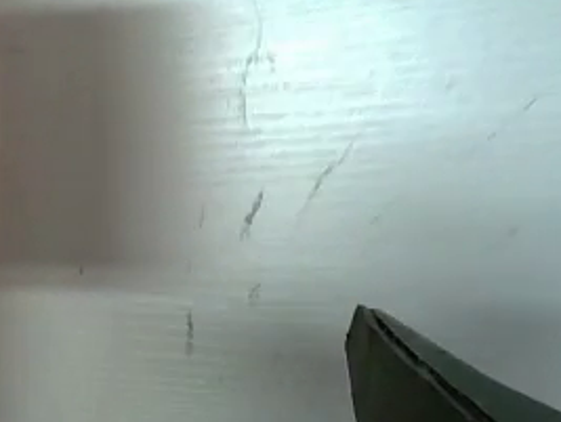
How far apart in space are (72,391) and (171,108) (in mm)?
102

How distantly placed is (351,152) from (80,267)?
96 mm

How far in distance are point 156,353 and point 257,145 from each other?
7.6cm

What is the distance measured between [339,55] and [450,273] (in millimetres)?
74

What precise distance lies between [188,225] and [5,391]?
0.09 metres

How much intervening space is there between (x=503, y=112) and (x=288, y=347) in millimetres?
96

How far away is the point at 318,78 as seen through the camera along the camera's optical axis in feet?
0.84

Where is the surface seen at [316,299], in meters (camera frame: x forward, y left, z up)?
(0.262, -0.011, -0.028)

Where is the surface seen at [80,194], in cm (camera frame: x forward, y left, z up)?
(26.9, 6.7, 0.6)

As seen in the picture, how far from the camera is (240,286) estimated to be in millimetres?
265

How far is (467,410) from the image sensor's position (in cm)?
10.1

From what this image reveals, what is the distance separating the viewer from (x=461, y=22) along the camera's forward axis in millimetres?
251

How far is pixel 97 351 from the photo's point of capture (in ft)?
0.89

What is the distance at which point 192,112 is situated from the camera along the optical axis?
0.26m

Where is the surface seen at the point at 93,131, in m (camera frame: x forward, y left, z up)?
(0.267, 0.062, 0.026)

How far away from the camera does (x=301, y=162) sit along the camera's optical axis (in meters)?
0.26

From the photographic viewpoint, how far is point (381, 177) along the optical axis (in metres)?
0.26

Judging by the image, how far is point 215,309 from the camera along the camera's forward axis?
0.27 m

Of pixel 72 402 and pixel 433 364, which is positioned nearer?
pixel 433 364

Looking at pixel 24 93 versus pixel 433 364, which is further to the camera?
pixel 24 93
